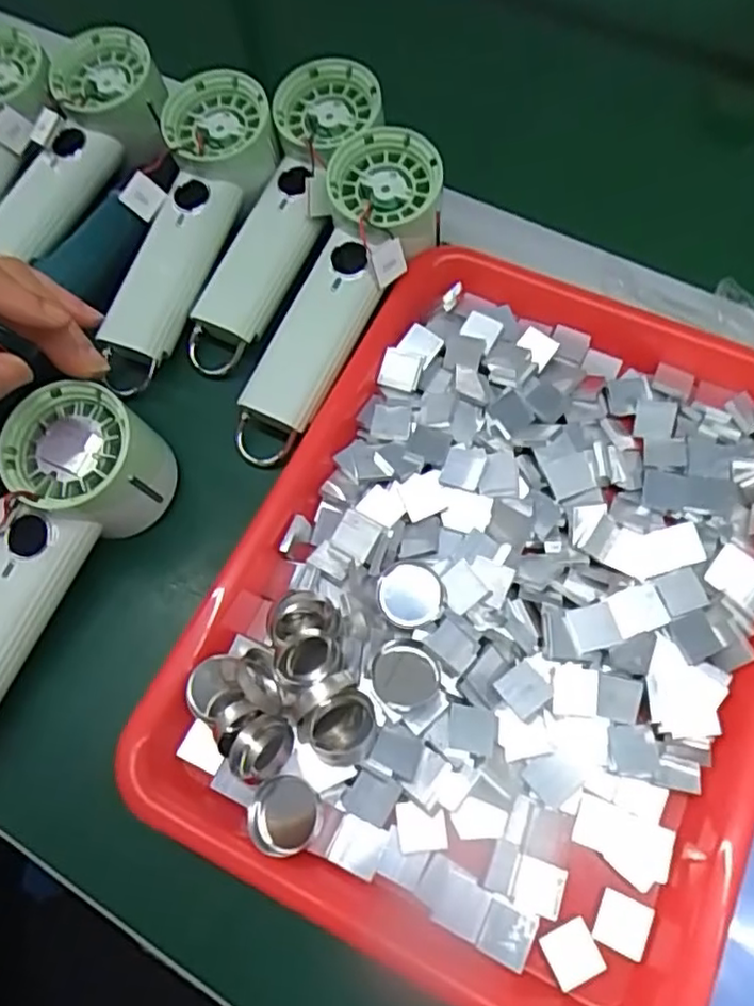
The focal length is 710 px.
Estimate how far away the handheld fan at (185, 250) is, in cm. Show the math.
Endpoints: (230, 68), (132, 397)
Real size ≈ 19.8 cm
Apparent size = √((230 − 132)² + (397 − 68)²) = 343 px
Depth = focal length × real size / apparent size = 710 × 19.8 / 343 = 41.0 cm
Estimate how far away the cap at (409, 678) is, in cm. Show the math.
Endpoints: (405, 642), (405, 713)
Real size ≈ 3.2 cm
Apparent size = 713 − 642 = 71 px
Depth = focal length × real size / apparent size = 710 × 3.2 / 71 = 32.0 cm
